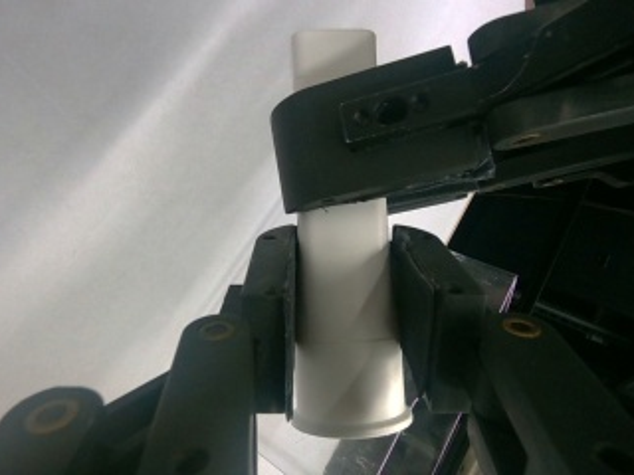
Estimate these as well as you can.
Camera-to-glue stick seen at (x=343, y=297) range? Report lengths in mm. Digits only.
Answer:
89
Please give distance of the glue stick seen at (x=343, y=297) from point (x=254, y=218). Report lengths in mm. Digits only.
Answer:
109
Can you tell how far point (x=254, y=218) is from the camera? Report lengths in mm. Digits only.
Answer:
191
Looking at this photo, what's the depth of point (x=175, y=337)? Report lengths in mm. Digits only.
Answer:
176
Depth-wise, point (x=44, y=369) or point (x=357, y=426): which comes first?
Answer:
point (x=357, y=426)
Estimate the distance between the camera and point (x=601, y=293). Report lengths in mm. Digits only.
Answer:
1213
How far is point (x=117, y=50) from me, looking through this camera? Report lengths in mm. Digits only.
Answer:
117
